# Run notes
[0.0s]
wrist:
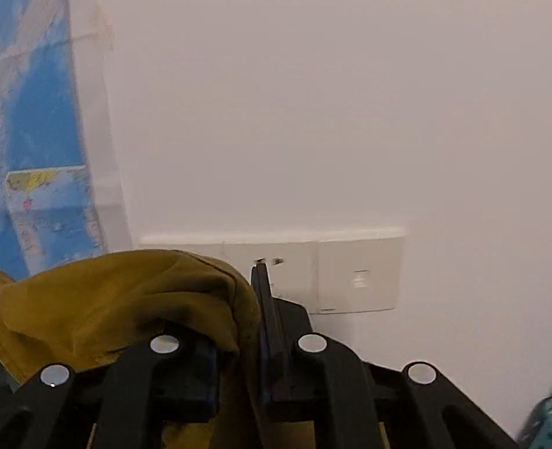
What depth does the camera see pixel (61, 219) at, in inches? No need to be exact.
About 14 inches.
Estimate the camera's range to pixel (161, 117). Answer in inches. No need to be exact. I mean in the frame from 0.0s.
About 13 inches.
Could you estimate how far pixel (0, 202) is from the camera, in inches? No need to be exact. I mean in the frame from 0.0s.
About 15 inches.
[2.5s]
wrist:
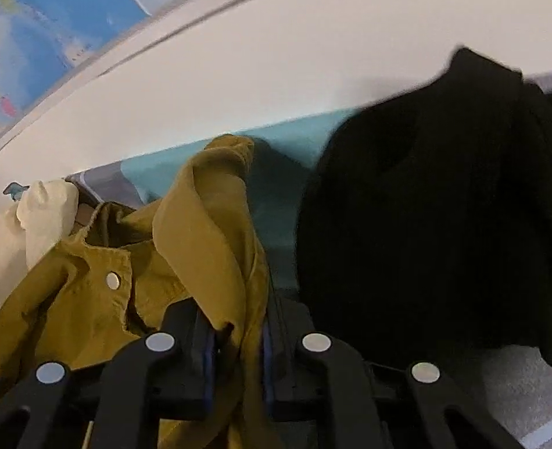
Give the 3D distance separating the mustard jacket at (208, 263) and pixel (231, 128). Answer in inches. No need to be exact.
About 7 inches.
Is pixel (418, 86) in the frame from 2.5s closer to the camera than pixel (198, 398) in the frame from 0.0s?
No.
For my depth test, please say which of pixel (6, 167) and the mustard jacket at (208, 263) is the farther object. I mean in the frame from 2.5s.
Pixel (6, 167).
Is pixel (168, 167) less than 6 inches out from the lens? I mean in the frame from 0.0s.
No.
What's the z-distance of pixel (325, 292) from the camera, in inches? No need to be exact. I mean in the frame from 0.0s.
About 14 inches.
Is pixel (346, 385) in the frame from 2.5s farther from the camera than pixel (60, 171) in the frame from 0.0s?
No.
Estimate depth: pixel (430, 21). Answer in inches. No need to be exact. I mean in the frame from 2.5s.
About 6 inches.
